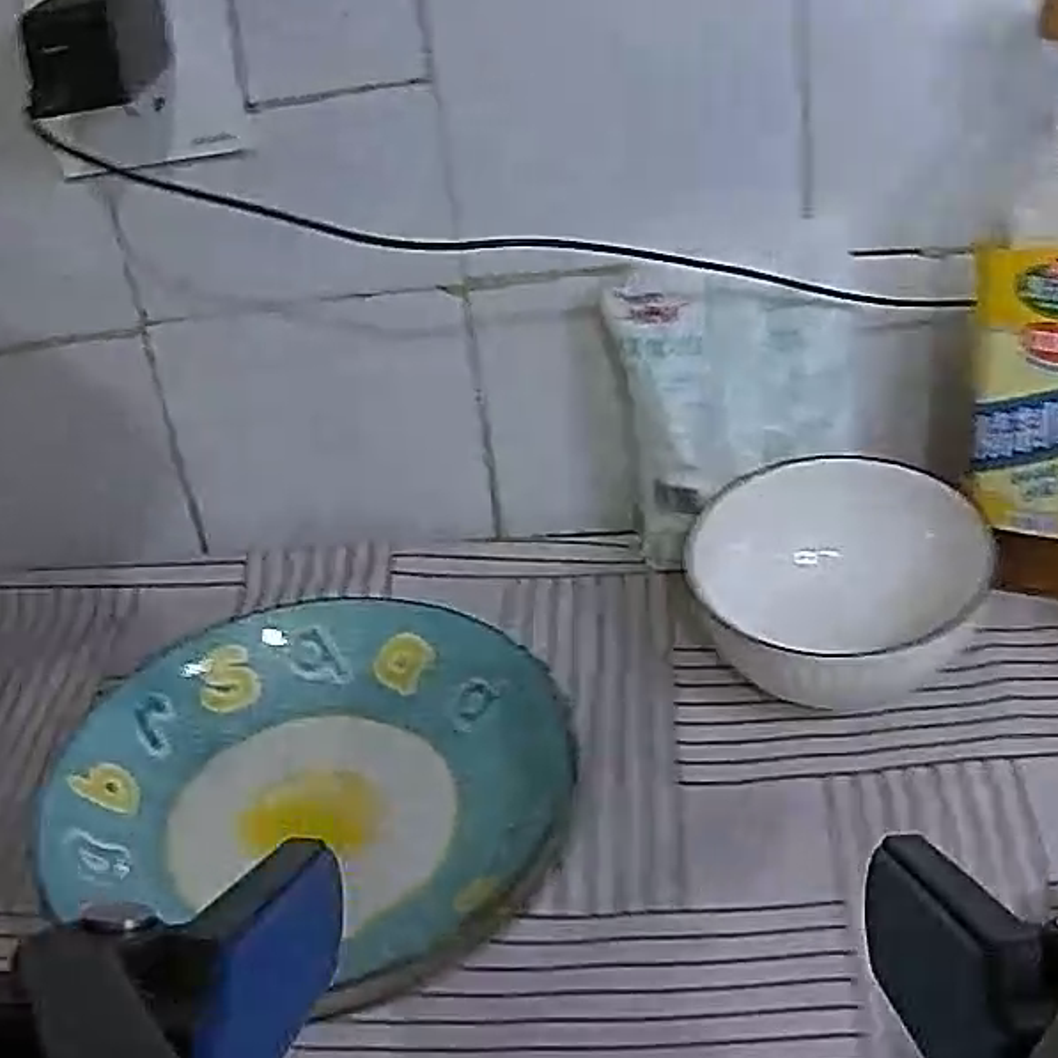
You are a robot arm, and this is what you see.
Were the white bowl at pixel (x=839, y=576) exchanged with an item placed at the very middle of the picture, in which direction, right or left, would the white bowl at pixel (x=839, y=576) be carried?
left
If I poke the white bowl at pixel (x=839, y=576) on its right side, will it slide toward the centre of the photo?
yes
